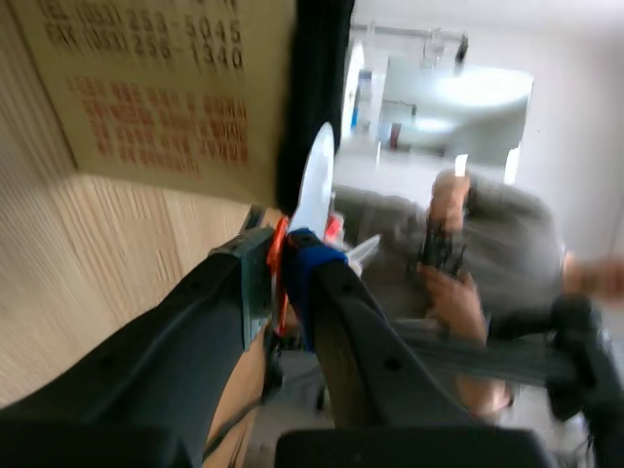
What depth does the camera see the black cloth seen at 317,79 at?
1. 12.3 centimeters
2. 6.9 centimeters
1
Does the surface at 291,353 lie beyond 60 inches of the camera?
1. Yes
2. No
2
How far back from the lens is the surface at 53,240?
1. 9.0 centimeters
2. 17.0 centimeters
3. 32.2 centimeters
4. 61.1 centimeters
2
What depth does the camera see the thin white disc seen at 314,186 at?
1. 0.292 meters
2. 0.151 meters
2
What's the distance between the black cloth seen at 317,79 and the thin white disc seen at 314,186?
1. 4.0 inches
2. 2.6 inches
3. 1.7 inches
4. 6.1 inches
3
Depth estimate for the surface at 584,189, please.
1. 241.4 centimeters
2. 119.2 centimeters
1
